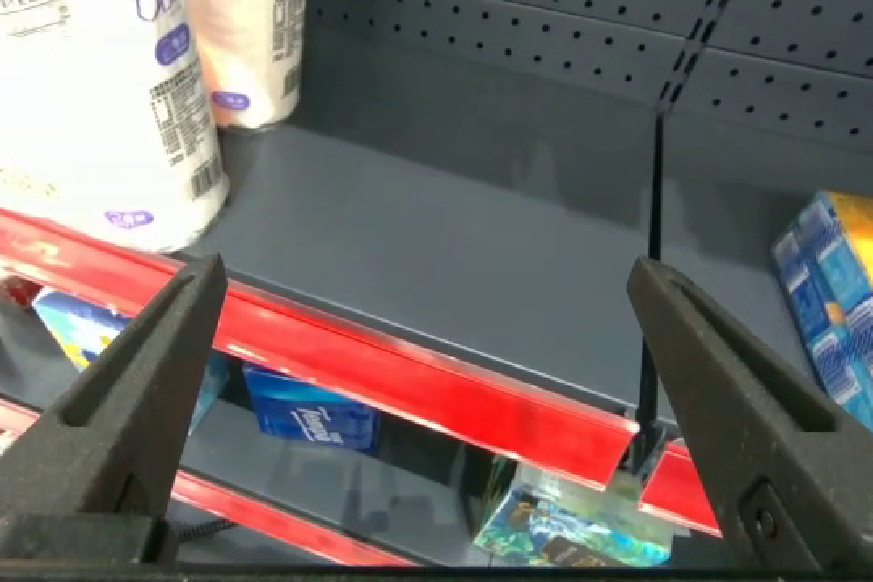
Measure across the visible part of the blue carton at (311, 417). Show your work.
Actual span ~ 15.7 cm
Endpoints: (250, 395), (375, 440)
Span in the image = sqrt((375 - 250)**2 + (440 - 395)**2) = 133 px
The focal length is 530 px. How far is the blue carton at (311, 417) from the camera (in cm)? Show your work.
Distance from the camera = focal length * actual span / span in the image = 530 * 15.7 / 133 = 62.6 cm
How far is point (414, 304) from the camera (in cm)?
29.1
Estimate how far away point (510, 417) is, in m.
0.27
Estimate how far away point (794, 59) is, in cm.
38.9
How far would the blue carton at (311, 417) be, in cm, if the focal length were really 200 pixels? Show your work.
Distance from the camera = focal length * actual span / span in the image = 200 * 15.7 / 133 = 23.6 cm
